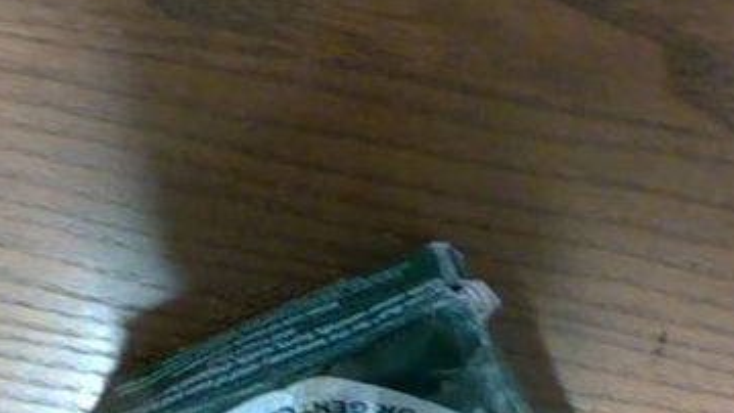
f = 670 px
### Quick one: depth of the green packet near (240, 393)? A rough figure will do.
about 9 centimeters

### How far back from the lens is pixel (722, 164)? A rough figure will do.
about 11 centimeters

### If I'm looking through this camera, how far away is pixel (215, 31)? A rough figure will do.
about 10 centimeters

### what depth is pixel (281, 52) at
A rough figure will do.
about 10 centimeters

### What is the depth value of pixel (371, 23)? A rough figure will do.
about 10 centimeters

